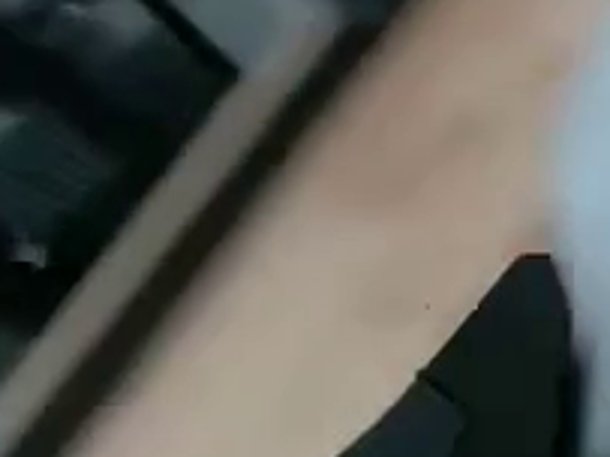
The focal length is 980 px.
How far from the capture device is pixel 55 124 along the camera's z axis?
82.4cm

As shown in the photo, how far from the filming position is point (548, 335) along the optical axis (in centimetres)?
8.2

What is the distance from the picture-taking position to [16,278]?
888mm

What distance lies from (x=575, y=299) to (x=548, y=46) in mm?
364

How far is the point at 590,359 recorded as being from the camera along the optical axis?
0.09 m

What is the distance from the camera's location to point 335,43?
45.2 cm

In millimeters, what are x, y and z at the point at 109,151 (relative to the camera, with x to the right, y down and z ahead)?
(-158, -66, 856)

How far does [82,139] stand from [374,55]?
1.405 ft

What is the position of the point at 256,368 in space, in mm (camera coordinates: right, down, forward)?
(-18, 59, 433)

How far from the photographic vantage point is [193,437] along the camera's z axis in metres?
0.43

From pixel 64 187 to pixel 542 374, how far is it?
2.657ft

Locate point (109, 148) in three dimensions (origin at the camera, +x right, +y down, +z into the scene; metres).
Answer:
(-0.158, -0.069, 0.856)

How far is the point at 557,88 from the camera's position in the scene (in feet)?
1.39

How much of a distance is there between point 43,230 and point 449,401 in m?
0.83

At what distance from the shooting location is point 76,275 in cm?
91.6

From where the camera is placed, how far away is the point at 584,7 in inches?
17.02

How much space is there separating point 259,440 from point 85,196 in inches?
19.27
